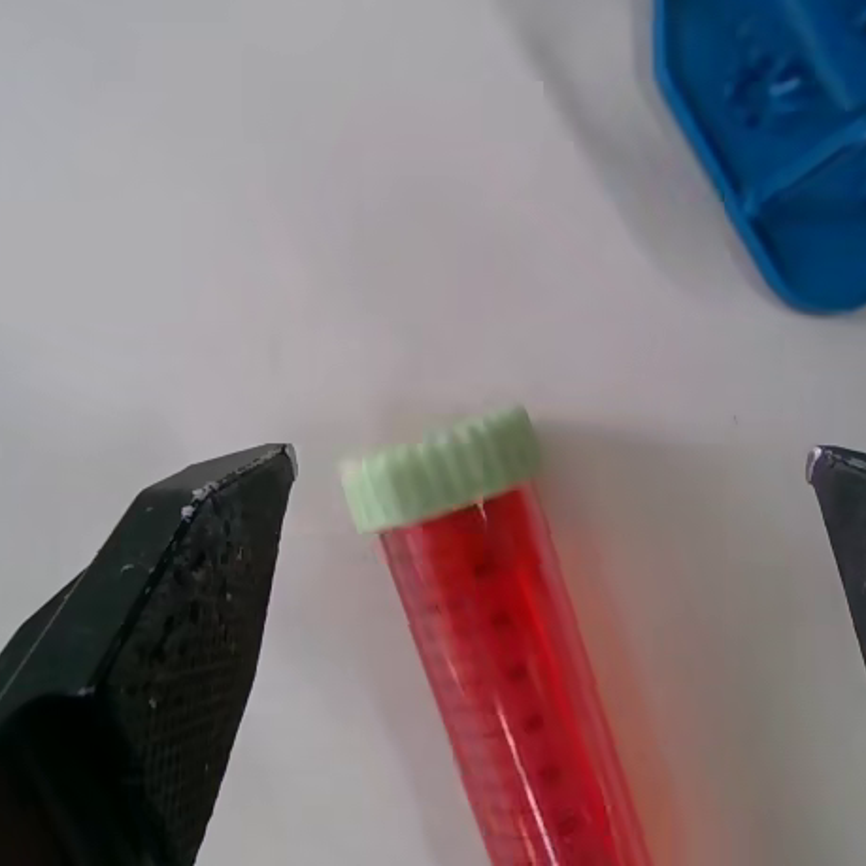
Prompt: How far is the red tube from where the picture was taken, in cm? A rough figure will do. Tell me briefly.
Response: The camera depth at the red tube is 13 centimeters.

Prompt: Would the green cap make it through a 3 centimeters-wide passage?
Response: Yep.

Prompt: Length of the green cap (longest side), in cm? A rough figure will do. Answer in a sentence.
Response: At full length, the green cap measures close to 3 centimeters.

